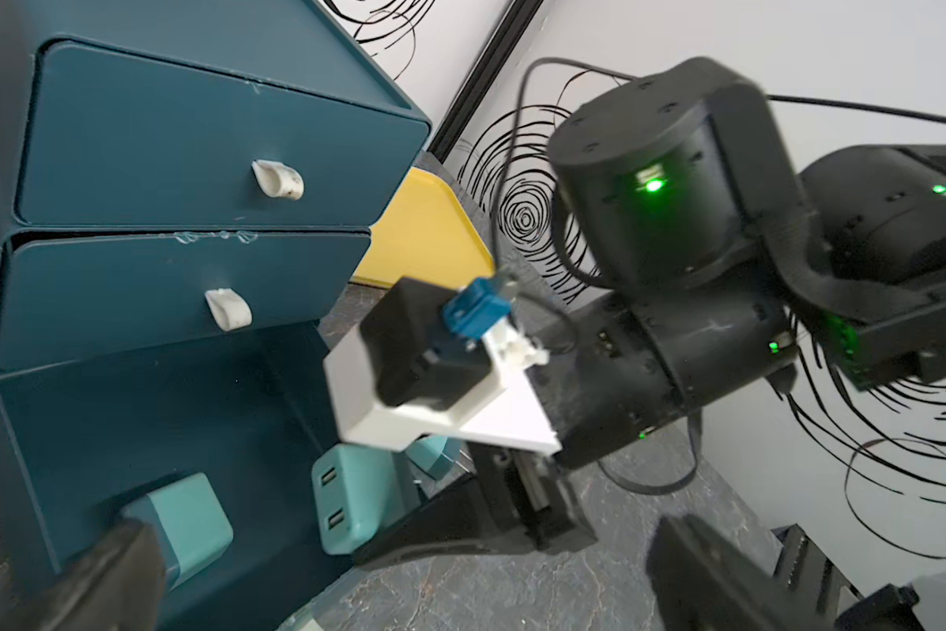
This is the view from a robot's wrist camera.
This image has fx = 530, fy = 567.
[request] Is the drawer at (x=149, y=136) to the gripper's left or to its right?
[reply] Left.
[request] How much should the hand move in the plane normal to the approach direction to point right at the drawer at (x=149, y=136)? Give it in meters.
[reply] 0.10 meters left; 0.03 meters up.
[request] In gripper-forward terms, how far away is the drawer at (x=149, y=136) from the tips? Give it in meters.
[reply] 0.13 meters.
